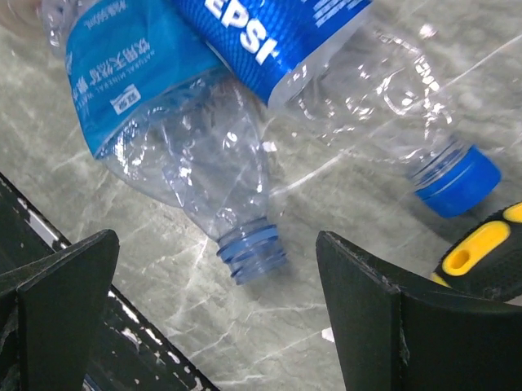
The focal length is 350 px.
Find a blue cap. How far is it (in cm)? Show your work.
Location: (461, 189)
Opposite edges: (448, 170), (475, 204)
Span in the image = sqrt((475 - 448)^2 + (204 - 170)^2) = 43 px
Actual span ≈ 1.7 cm
Depth = focal length * actual span / span in the image = 350 * 1.7 / 43 = 13.8 cm
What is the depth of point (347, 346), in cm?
11.0
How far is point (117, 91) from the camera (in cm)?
18.5
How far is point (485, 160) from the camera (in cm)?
14.2
